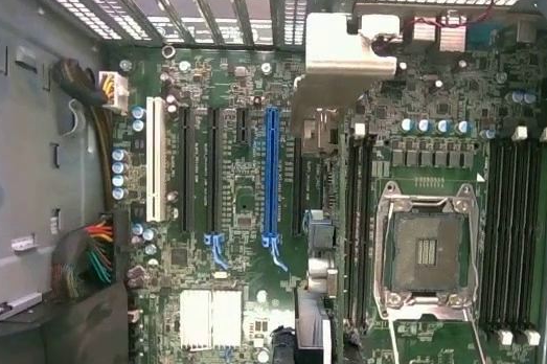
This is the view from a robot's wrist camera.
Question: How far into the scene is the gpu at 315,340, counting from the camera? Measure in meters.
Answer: From the lens, the gpu at 315,340 is about 0.133 meters away.

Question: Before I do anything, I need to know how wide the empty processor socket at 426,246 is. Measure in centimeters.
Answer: To grasp the empty processor socket at 426,246, the gripper must open about 7.4 centimeters.

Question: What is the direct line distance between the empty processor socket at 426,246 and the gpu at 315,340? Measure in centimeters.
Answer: As the crow flies, the empty processor socket at 426,246 to the gpu at 315,340 is 19.6 centimeters.

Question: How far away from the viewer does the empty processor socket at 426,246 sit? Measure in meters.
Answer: The empty processor socket at 426,246 has a depth from the camera of 0.305 meters.

